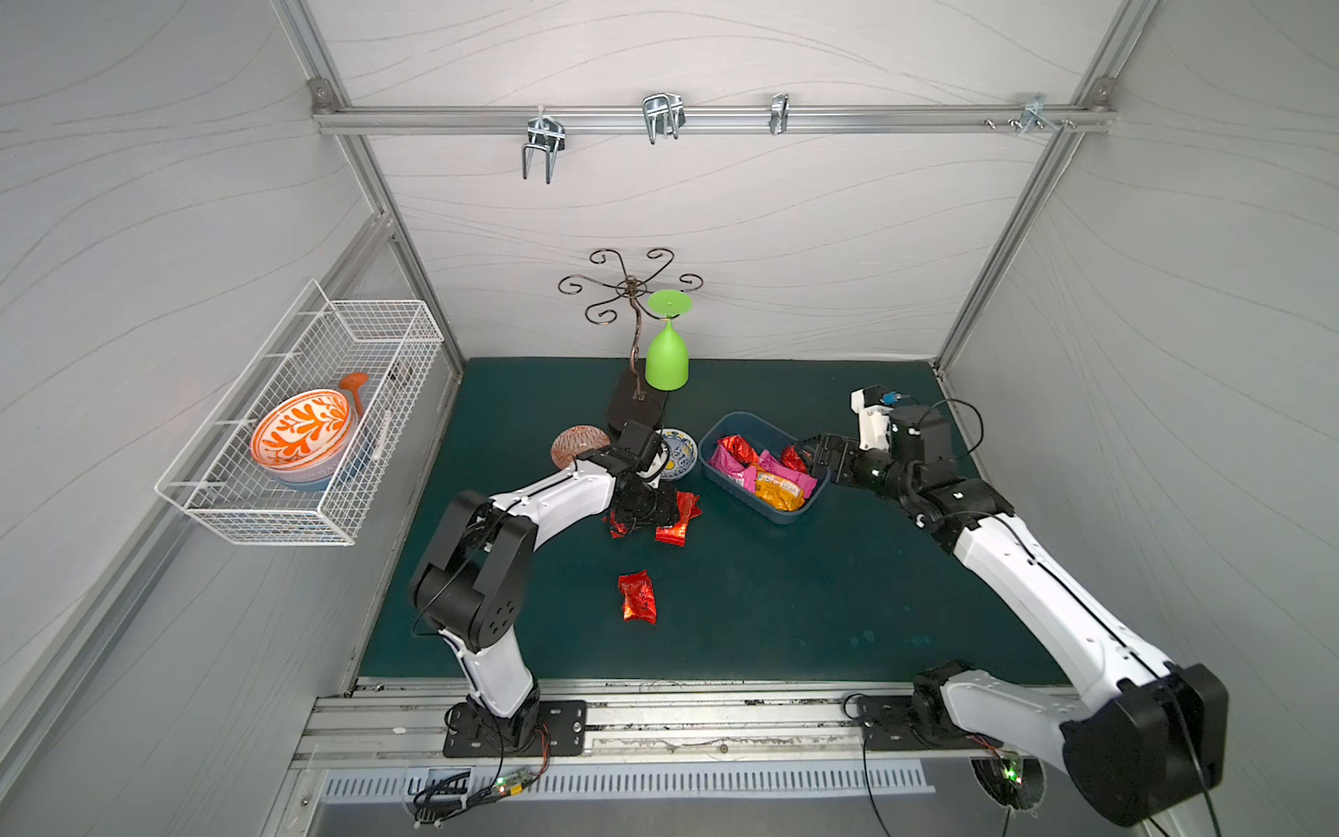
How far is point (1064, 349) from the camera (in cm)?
89.2
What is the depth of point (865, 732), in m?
0.745
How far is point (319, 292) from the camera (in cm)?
75.9
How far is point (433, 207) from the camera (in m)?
0.956
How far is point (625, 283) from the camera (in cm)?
92.3
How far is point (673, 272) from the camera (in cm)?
95.3
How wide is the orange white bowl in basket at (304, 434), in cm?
12.7
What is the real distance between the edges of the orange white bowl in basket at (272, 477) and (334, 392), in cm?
12.1
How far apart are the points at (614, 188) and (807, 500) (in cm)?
67.6
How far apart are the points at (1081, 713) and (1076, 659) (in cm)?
9.7
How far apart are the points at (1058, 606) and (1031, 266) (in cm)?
73.9
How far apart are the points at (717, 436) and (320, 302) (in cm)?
71.3
